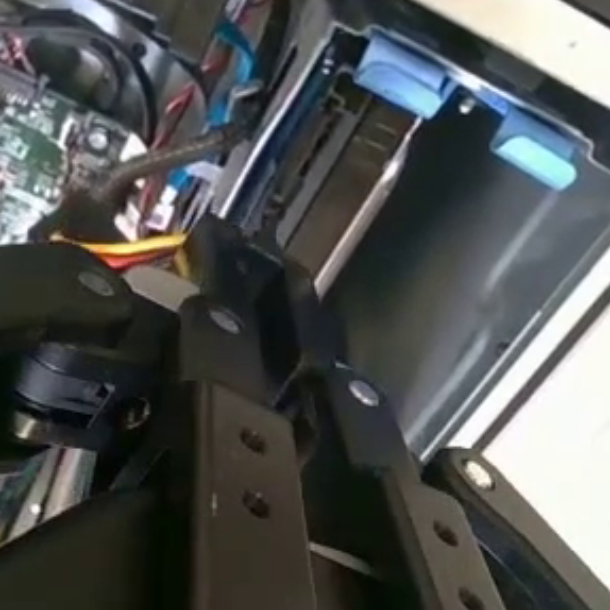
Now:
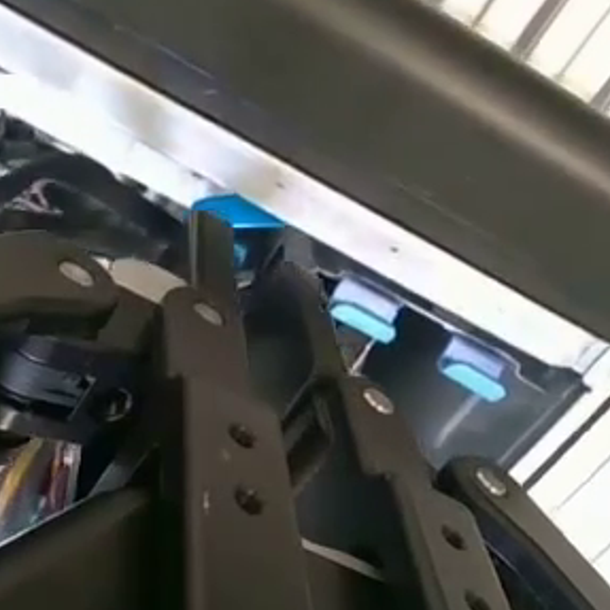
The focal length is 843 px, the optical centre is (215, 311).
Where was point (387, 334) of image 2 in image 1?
[434, 106]
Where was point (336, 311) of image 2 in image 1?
[363, 73]
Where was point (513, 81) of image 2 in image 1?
out of view
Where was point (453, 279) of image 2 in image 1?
[511, 3]
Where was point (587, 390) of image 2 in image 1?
out of view
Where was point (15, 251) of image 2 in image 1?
on the gripper
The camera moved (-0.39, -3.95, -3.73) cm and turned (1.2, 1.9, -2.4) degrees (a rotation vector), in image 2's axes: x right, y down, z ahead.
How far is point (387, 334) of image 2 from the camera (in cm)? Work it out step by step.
In image 1: (434, 106)
Lens distortion: small
Without the rotation = (434, 106) rotated by (-1.2, -1.9, 2.4) degrees = (411, 135)
Disparity in y = 135 - 334 = -199 px
Pixels from centre = 135 - 311 = -176 px
Depth = (focal length * move down - pixels from centre * move ahead) / disparity = (843 * (-3.95) - (-176) * (-3.73)) / (-199) = (-3329.85 - 656.48) / (-199) = -3986.33 / (-199) = 20.0 cm
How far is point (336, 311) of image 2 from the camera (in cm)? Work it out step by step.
In image 1: (363, 73)
Lens distortion: small
Without the rotation = (363, 73) rotated by (-1.2, -1.9, 2.4) degrees = (343, 99)
Disparity in y = 99 - 311 = -212 px
Pixels from centre = 99 - 311 = -212 px
Depth = (focal length * move down - pixels from centre * move ahead) / disparity = (843 * (-3.95) - (-212) * (-3.73)) / (-212) = (-3329.85 - 790.76) / (-212) = -4120.61 / (-212) = 19.4 cm
